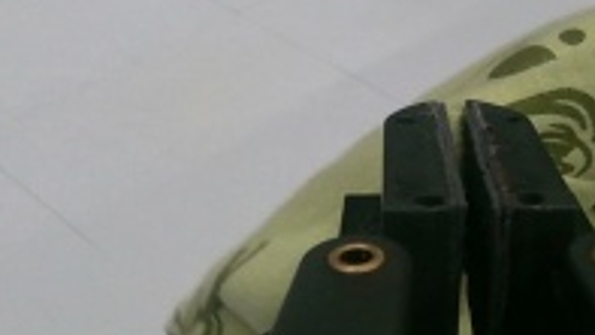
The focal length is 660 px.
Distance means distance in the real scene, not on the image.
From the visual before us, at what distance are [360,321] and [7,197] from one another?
0.631 ft

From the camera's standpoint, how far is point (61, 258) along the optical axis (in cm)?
21.2

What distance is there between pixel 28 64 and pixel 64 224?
0.092 m

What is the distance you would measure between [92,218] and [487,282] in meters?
0.164

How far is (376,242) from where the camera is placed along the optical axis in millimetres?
80

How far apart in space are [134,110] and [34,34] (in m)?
0.070

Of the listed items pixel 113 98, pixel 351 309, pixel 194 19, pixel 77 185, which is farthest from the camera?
pixel 194 19

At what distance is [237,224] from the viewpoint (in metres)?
0.218

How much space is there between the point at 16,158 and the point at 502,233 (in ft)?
0.668

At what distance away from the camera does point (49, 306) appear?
19.9cm

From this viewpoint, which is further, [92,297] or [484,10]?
[484,10]

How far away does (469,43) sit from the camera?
0.959 ft

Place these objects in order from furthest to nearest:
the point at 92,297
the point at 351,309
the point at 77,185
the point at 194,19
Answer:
the point at 194,19 → the point at 77,185 → the point at 92,297 → the point at 351,309

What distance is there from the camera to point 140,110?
0.262 meters

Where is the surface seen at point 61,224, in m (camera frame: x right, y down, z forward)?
(-0.072, 0.019, 0.221)

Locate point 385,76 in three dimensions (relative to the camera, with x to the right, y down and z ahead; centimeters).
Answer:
(3.7, -3.8, 27.4)

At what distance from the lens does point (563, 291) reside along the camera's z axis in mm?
75

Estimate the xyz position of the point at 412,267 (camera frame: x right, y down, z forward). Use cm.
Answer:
(1.4, 1.2, 7.6)

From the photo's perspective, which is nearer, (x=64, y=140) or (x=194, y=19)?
(x=64, y=140)

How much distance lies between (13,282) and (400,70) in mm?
162

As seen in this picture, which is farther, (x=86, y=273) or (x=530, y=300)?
(x=86, y=273)

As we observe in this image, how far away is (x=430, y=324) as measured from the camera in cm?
8.4

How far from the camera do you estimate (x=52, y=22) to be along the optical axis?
0.308 m
